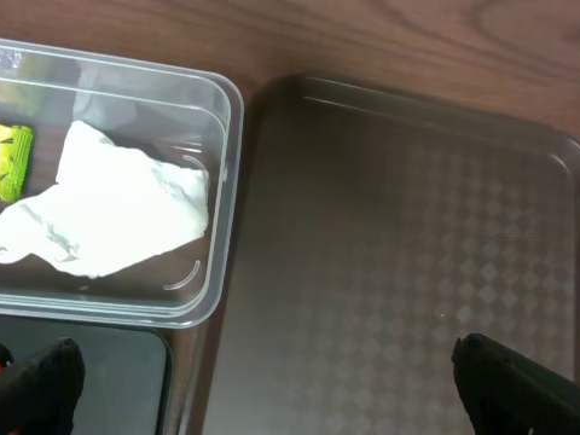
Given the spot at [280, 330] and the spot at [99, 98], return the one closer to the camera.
spot at [99, 98]
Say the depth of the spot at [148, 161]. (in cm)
26.9
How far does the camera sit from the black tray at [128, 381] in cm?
25.7
